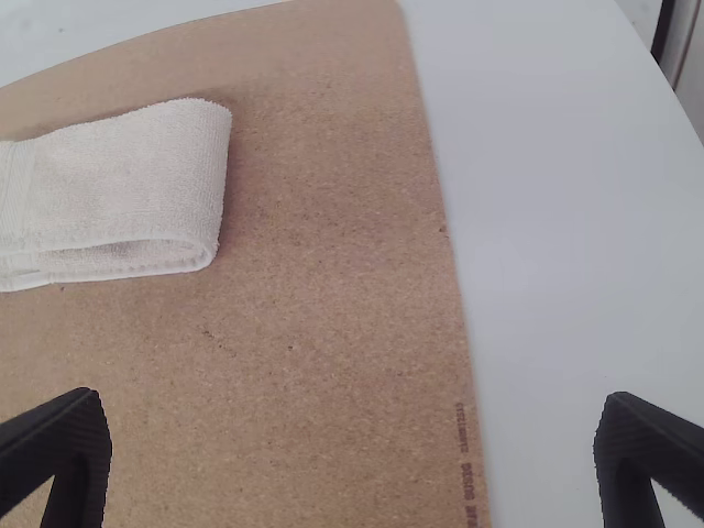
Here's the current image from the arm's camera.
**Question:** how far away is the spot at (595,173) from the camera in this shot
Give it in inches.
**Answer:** approximately 12.8 in

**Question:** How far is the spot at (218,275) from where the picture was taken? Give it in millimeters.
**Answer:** approximately 319 mm

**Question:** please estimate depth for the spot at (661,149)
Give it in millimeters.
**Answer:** approximately 328 mm

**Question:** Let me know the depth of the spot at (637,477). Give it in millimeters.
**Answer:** approximately 85 mm

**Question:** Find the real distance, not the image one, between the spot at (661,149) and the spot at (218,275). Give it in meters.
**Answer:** approximately 0.277 m

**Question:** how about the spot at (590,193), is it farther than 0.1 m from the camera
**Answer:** yep

